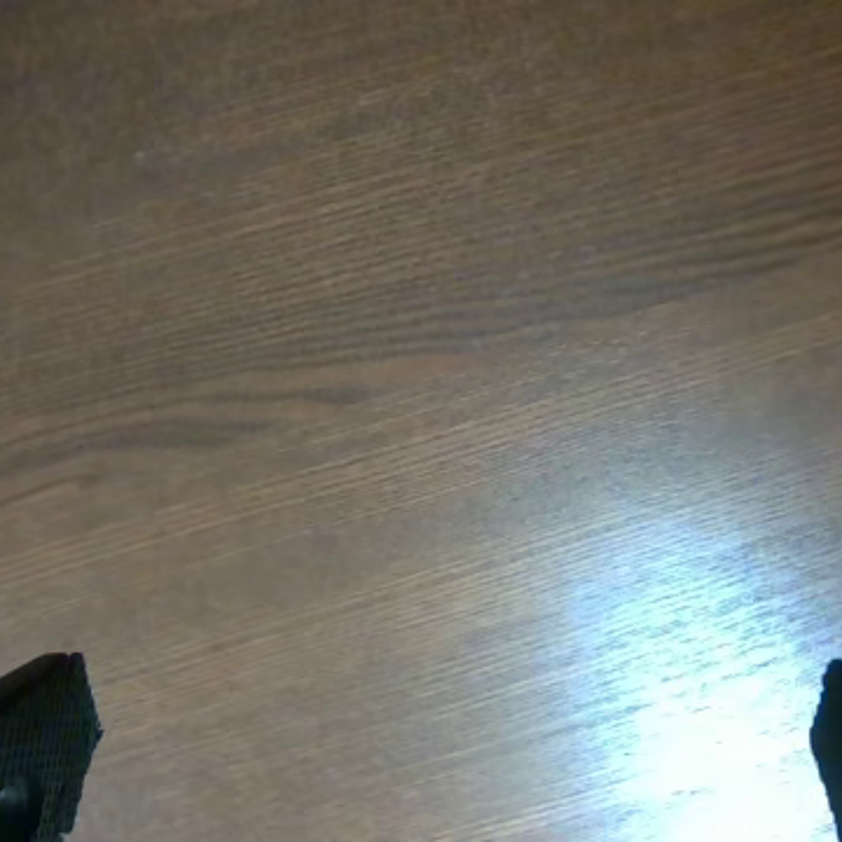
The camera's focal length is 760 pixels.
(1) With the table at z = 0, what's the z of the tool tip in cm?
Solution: The tool tip's height over the table is 18.0 cm.
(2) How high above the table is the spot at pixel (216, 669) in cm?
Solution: Measured up from the table, the spot at pixel (216, 669) is at 0.0 cm.
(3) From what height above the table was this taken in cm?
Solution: The lens's height over the table is 26.8 cm.
